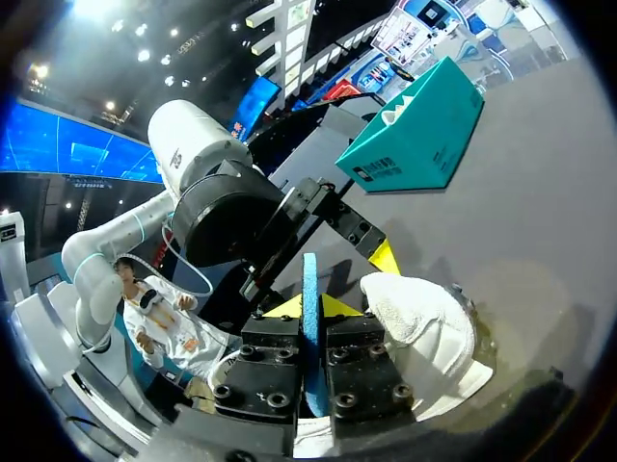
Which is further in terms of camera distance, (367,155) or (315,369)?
(367,155)

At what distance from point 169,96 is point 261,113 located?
3013 mm

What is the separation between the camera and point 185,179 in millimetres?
171

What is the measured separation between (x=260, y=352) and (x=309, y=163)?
2539mm

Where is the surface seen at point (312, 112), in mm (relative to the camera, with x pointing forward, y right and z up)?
(2433, -1, 1457)

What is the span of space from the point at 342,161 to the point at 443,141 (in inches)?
12.03

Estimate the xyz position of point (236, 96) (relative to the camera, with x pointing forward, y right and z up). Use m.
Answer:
(5.369, -2.455, 4.048)

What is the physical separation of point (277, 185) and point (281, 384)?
97.86 inches

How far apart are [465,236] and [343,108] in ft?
9.067

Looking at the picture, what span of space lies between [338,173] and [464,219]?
2.440 metres

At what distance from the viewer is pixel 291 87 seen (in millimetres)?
6029

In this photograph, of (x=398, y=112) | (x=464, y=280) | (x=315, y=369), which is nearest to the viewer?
(x=315, y=369)

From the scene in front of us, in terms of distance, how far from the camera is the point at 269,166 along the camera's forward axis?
8.656ft

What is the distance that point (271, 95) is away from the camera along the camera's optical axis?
557.2 centimetres

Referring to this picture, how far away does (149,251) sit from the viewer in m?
3.909

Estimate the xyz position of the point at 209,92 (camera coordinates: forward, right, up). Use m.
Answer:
(4.481, -2.975, 3.733)

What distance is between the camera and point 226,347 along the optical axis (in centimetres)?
94.2

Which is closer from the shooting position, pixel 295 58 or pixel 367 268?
pixel 367 268

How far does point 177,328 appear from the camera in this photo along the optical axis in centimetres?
88.1

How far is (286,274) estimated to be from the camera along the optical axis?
0.795 m

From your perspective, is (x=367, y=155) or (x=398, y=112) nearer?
(x=367, y=155)

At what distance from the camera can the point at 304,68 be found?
19.151ft

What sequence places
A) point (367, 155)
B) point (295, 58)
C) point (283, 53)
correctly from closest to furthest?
point (367, 155), point (283, 53), point (295, 58)
